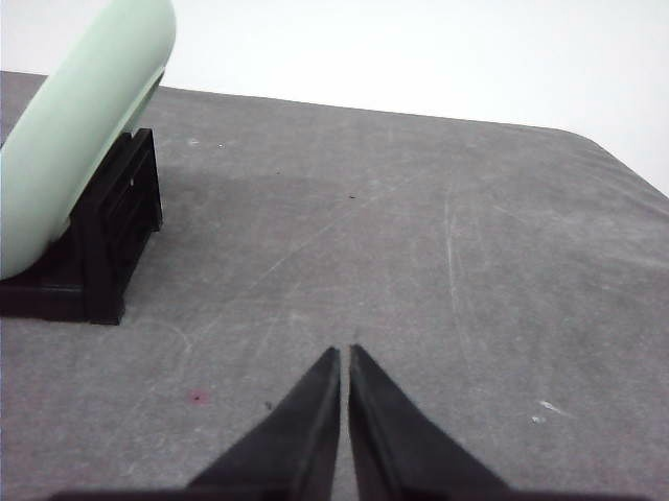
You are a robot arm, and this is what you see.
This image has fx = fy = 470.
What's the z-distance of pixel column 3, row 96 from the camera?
56.6 cm
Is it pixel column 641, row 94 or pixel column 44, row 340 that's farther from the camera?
Pixel column 641, row 94
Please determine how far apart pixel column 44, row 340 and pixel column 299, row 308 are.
14.7 cm
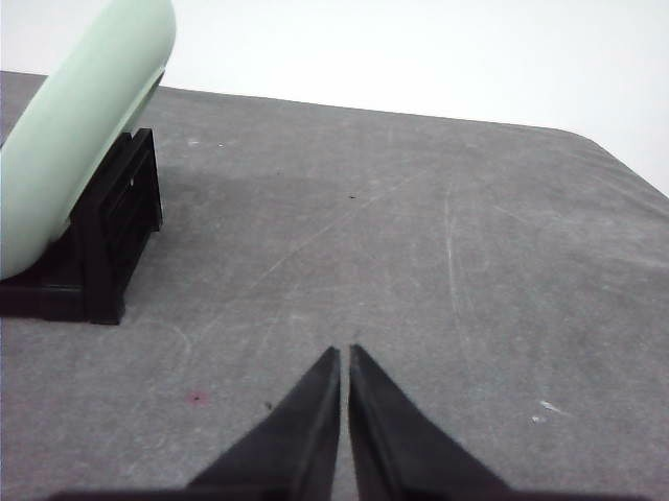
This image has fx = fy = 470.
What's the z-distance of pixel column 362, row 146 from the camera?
57.9 cm
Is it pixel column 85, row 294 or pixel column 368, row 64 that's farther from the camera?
Pixel column 368, row 64
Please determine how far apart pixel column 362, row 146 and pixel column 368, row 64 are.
15.8 cm
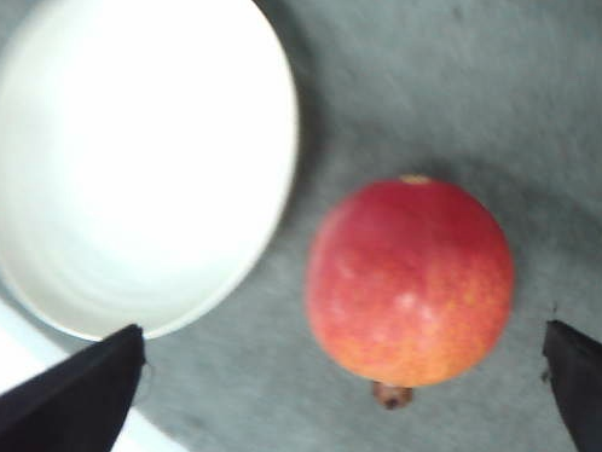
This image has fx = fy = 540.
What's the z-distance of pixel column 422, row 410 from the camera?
24.7 cm
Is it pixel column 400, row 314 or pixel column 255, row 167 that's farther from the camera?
Pixel column 255, row 167
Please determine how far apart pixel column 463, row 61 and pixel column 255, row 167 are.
11.5 cm
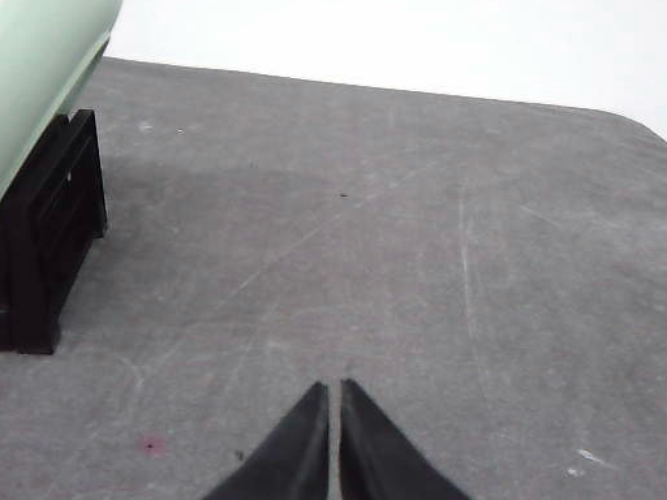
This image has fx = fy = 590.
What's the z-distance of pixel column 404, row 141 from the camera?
57.7 cm
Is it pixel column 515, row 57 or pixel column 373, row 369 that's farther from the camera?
Pixel column 515, row 57
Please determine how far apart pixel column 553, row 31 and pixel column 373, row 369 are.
53.0 cm
